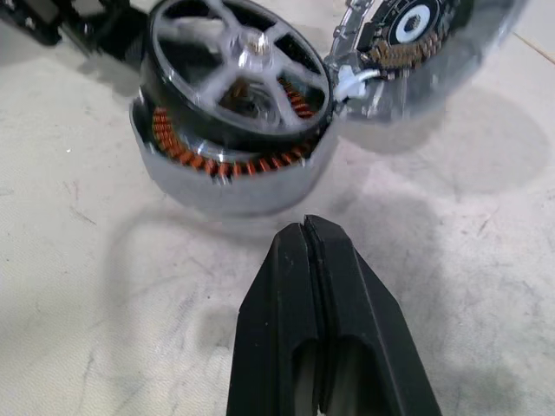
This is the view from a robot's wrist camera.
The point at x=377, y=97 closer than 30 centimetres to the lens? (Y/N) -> Y
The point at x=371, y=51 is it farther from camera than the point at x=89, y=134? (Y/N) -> N
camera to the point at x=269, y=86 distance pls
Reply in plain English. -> From the viewpoint of this photo, the point at x=269, y=86 is 12.0 centimetres away.
